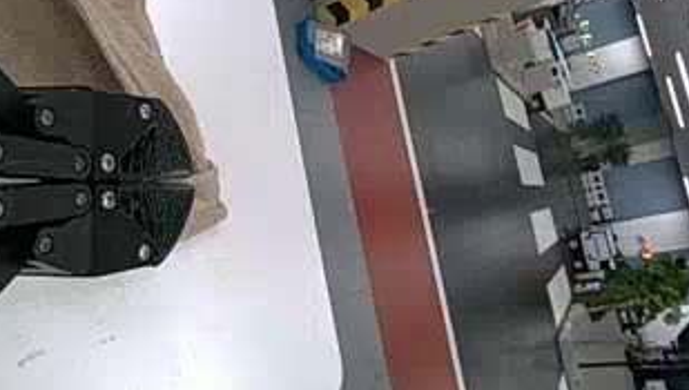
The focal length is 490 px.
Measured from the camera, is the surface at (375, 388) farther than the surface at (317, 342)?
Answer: Yes
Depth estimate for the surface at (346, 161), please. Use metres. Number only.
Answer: 2.40
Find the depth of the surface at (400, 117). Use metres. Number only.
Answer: 3.16
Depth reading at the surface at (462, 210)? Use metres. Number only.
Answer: 3.87
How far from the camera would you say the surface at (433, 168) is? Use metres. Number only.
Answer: 3.49
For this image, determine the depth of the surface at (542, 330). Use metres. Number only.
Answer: 5.32
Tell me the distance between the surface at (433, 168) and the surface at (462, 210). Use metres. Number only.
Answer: 0.58
